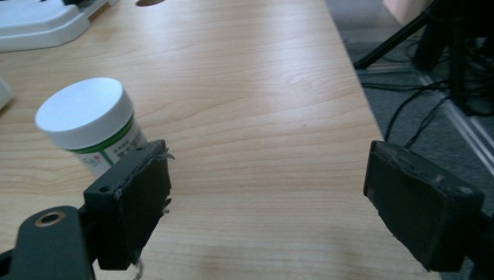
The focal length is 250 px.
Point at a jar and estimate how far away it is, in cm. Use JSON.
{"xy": [92, 125], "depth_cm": 11.1}
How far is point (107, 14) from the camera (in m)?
0.374
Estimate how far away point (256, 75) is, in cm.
21.8
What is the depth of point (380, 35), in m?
1.231
